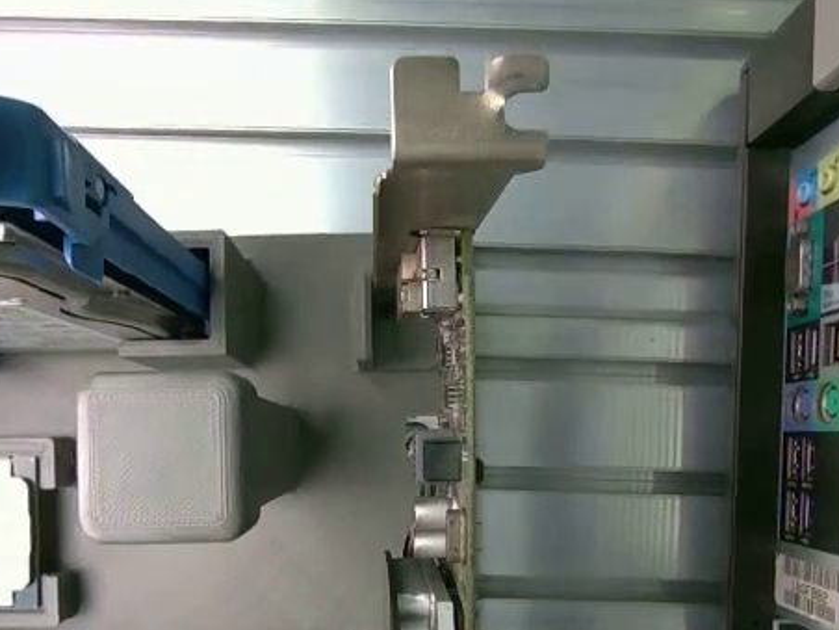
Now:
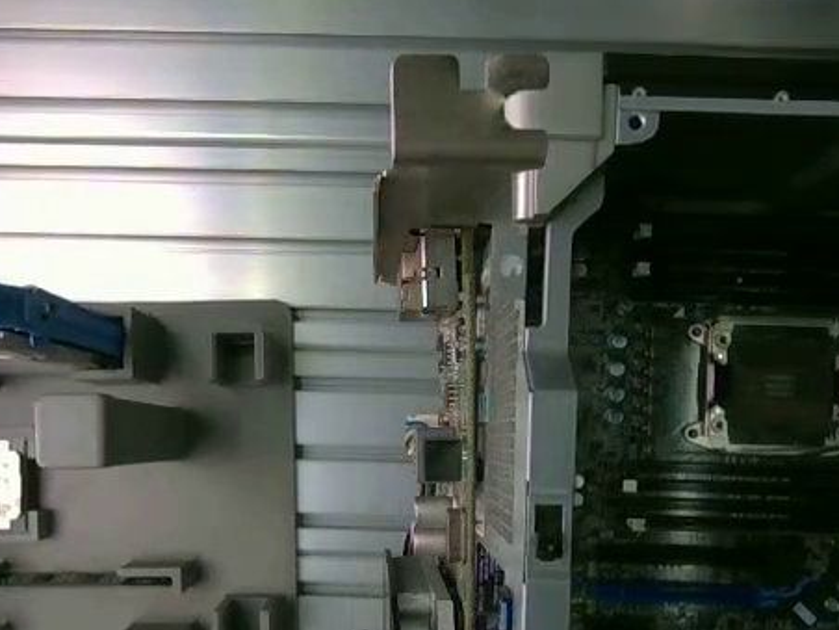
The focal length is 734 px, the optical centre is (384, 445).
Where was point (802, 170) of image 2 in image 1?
out of view
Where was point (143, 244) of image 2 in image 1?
[228, 144]
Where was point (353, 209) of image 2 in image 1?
[567, 88]
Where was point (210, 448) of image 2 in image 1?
[338, 472]
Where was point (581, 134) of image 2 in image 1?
out of view
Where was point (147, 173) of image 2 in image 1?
[234, 32]
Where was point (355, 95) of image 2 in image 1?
out of view
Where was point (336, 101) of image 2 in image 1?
out of view
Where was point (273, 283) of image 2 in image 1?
hidden
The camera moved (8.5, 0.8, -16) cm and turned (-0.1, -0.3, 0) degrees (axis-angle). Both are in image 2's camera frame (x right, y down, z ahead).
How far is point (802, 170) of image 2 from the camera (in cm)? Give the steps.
Same point in image 1: out of view, so can't triangulate
Depth by eye ≈ 32.7 cm
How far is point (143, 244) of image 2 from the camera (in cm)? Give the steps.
Same point in image 1: (228, 144)
Lens distortion: small
Without the rotation = (228, 144) rotated by (0.1, 0.3, 0) degrees = (232, 143)
Shift in y = 143 - 244 = -101 px
Pixels from centre = 143 - 445 = -302 px
Depth = (focal length * move down - pixels from centre * move ahead) / shift = (734 * 0.8 - (-302) * (-16)) / (-101) = (587.2 - 4832) / (-101) = -4244.8 / (-101) = 42.0 cm
